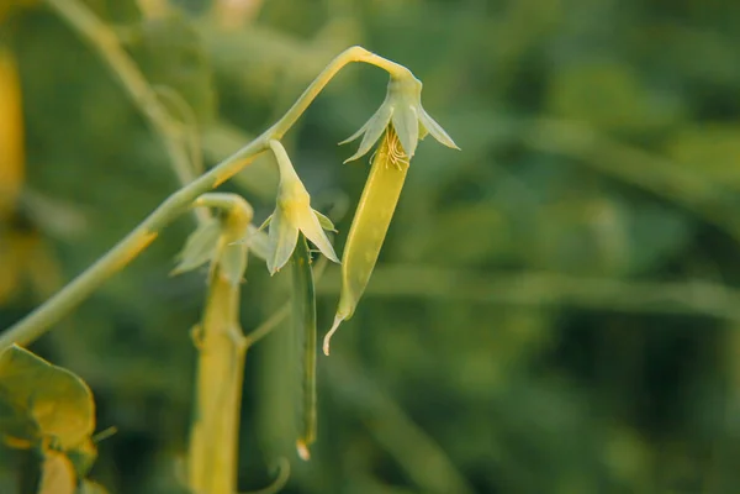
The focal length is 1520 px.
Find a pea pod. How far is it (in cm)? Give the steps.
Pixel: (370, 225)
Edge pixels: (328, 353), (397, 136)
Apparent size = sqrt((397 - 328)^2 + (353 - 136)^2) = 228 px
True size ≈ 3.8 cm
Depth = focal length * true size / apparent size = 1520 * 3.8 / 228 = 25.3 cm
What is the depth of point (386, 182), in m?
0.26
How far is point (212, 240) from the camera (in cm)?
28.9
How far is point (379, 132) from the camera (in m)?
0.25
